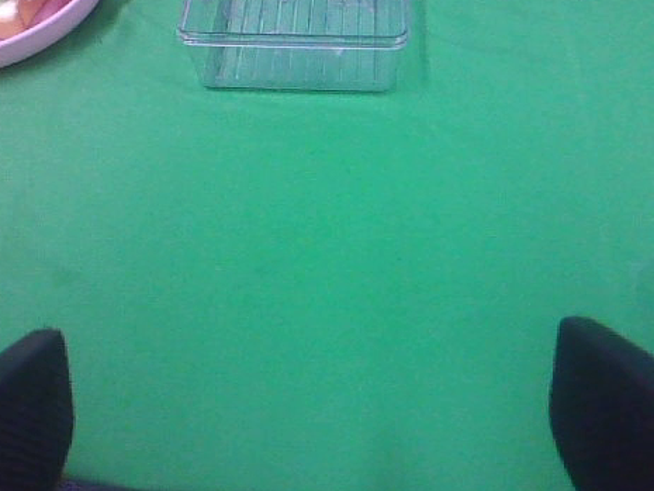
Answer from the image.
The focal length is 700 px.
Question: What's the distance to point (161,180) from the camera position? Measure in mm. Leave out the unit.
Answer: 397

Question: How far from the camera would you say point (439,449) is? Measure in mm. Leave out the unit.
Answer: 328

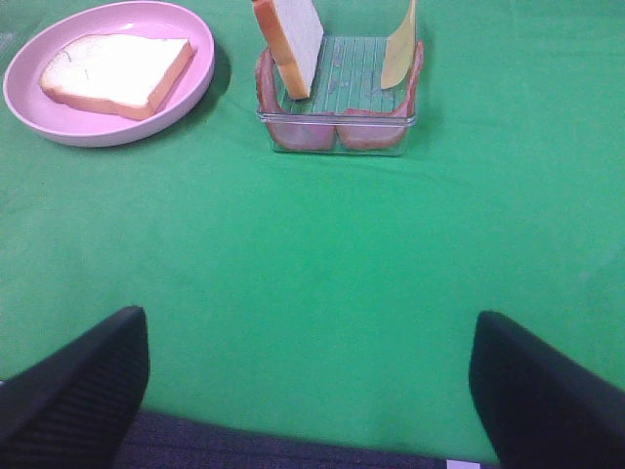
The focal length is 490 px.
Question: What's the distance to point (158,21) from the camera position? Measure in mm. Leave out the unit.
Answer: 548

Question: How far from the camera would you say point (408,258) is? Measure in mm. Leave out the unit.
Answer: 370

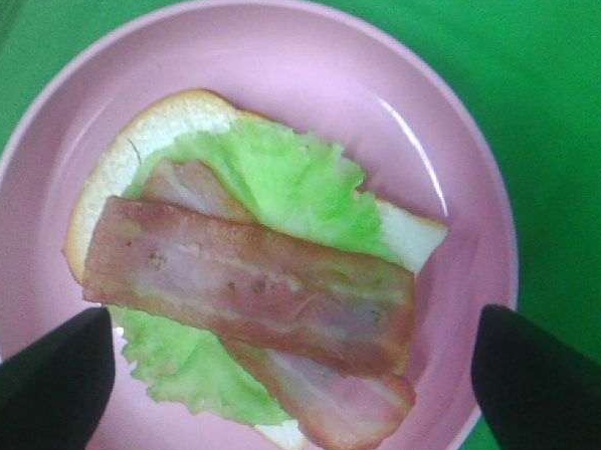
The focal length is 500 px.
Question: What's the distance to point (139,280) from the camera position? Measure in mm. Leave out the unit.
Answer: 196

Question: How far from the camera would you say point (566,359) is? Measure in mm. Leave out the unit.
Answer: 96

